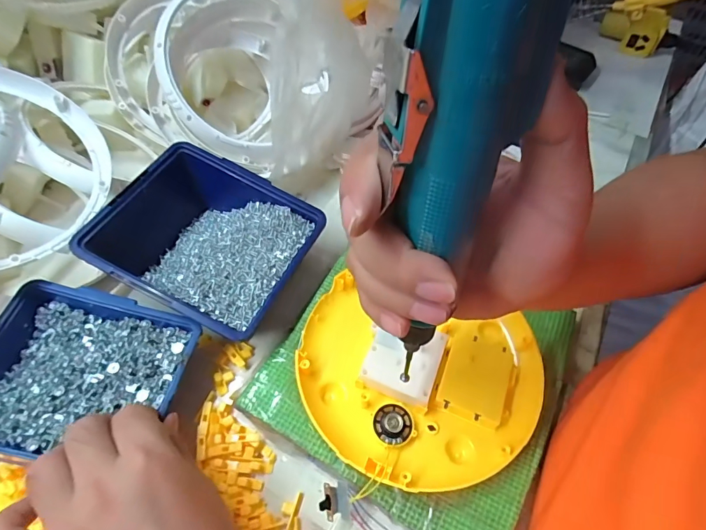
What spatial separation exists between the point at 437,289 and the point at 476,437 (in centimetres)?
19.2

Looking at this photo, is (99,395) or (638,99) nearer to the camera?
(99,395)

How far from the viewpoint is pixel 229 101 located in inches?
19.37

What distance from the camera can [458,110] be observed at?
122 mm

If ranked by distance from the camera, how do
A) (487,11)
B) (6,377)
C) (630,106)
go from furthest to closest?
(630,106) → (6,377) → (487,11)

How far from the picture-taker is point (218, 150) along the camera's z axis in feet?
1.391

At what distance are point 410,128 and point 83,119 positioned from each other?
359 mm

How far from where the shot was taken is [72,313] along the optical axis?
0.326m

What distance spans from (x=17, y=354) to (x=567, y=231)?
0.378 metres

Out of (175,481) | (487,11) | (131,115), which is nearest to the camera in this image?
(487,11)

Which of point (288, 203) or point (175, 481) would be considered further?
point (288, 203)

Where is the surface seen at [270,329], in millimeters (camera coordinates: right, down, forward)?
(-75, 58, 371)

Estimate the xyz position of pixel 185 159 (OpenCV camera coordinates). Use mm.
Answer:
(-161, -101, 395)

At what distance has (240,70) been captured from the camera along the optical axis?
49.3 centimetres

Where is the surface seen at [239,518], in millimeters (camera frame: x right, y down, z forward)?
(-79, 175, 284)

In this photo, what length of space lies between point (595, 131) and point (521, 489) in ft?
1.557

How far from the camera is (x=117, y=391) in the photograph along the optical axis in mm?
300

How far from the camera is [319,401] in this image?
12.39 inches

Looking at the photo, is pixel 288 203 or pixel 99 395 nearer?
pixel 99 395

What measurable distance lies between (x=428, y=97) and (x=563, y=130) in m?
0.056

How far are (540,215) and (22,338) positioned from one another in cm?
36.7

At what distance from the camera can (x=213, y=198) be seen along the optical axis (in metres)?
0.425

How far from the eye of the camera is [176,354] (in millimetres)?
315
